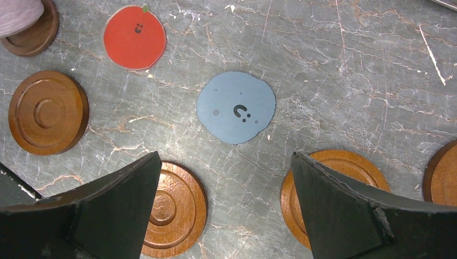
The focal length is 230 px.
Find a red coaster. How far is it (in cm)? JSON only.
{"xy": [133, 35], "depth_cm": 29.3}
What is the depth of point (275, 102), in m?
0.26
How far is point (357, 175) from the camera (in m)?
0.24
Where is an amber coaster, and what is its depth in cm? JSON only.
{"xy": [346, 162], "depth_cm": 23.9}
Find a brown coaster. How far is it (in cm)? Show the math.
Position in the image: (48, 113)
Endpoints: (48, 71), (48, 154)
Apparent size = 154 − 71 = 83 px
Real size ≈ 10.7 cm
Depth = focal length × real size / apparent size = 230 × 10.7 / 83 = 29.7 cm
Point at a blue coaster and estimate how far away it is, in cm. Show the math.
Position in the image: (235, 101)
Endpoints: (210, 132), (261, 80)
Apparent size = √((261 − 210)² + (132 − 80)²) = 73 px
Real size ≈ 8.3 cm
Depth = focal length × real size / apparent size = 230 × 8.3 / 73 = 26.2 cm
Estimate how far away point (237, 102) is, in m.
0.27
